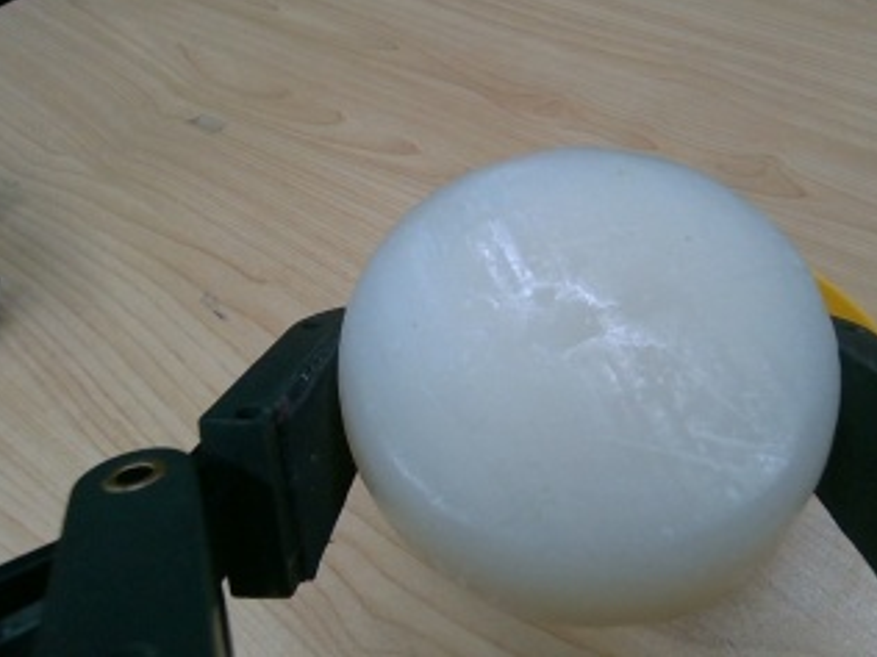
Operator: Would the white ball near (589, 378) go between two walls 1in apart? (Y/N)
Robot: N.
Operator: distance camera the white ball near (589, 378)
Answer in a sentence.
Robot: The range from the camera to the white ball near (589, 378) is 7.2cm.
